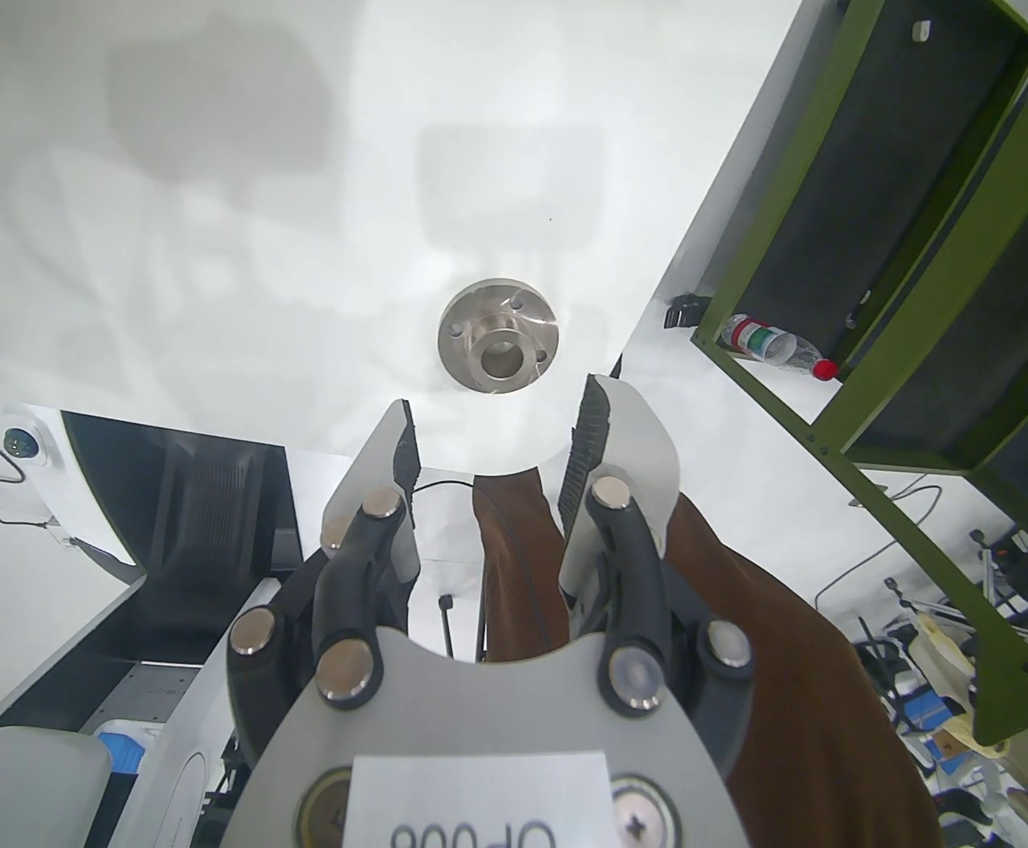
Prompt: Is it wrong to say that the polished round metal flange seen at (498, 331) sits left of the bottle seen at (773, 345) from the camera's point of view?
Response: No.

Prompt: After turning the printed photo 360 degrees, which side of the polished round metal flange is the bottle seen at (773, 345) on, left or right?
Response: Right.

